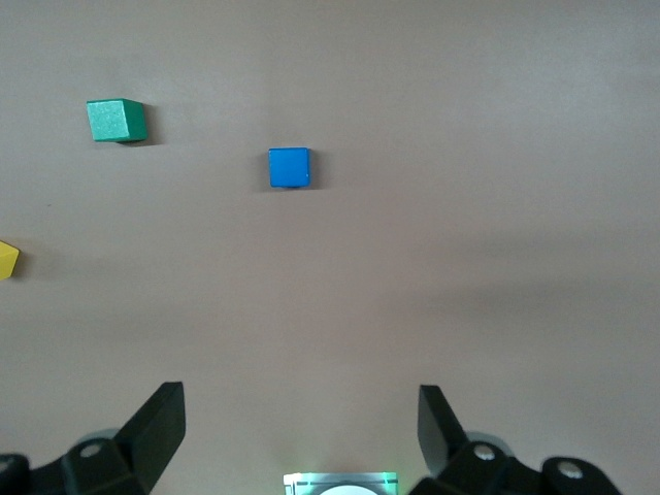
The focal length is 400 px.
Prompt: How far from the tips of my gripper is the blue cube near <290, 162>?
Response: 385 millimeters.

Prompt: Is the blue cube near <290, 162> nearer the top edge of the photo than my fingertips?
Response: Yes.

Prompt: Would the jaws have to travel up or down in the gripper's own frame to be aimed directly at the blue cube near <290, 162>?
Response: Up.

